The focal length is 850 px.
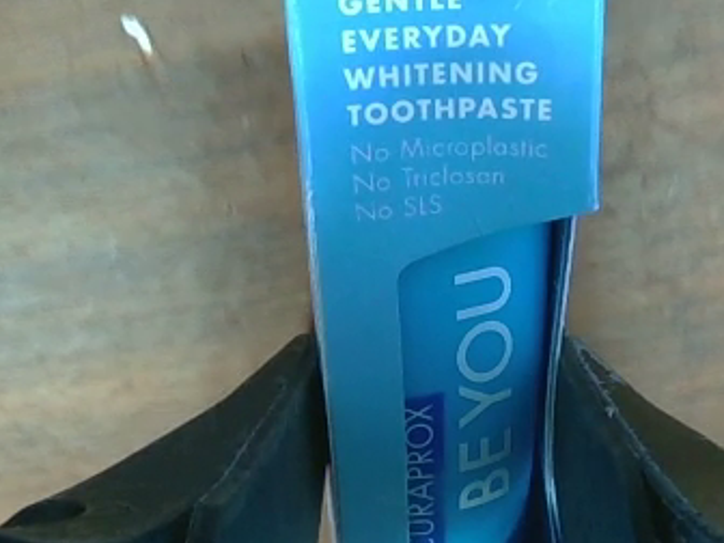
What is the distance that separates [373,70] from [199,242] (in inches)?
2.24

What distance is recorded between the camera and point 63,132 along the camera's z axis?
0.137 metres

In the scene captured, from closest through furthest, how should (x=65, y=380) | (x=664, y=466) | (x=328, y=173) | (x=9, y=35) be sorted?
(x=664, y=466), (x=328, y=173), (x=9, y=35), (x=65, y=380)

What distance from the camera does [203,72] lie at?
13.2 cm

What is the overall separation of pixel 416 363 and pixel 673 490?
0.050 m

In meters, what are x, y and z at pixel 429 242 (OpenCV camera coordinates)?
(0.009, -0.004, 0.109)

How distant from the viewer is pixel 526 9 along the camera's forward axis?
0.095 metres

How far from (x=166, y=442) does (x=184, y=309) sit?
0.178 feet

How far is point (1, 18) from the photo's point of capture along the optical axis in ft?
0.425

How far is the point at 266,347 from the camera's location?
153mm

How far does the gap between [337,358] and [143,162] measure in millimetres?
48

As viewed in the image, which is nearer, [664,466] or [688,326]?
[664,466]

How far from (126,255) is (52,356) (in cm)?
2.5

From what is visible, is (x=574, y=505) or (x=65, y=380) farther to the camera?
(x=65, y=380)

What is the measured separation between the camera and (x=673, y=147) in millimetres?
133

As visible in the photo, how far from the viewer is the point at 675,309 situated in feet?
0.479

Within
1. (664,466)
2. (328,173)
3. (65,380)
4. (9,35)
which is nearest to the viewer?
(664,466)

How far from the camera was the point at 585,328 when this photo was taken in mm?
148

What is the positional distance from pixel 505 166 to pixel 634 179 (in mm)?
42

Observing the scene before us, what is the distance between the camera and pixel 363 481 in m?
0.127

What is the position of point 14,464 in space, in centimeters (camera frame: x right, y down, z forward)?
(-6.5, 3.6, 16.7)

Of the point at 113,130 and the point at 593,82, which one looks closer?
the point at 593,82

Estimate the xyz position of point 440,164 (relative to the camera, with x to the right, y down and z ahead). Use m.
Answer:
(0.010, -0.013, 0.104)
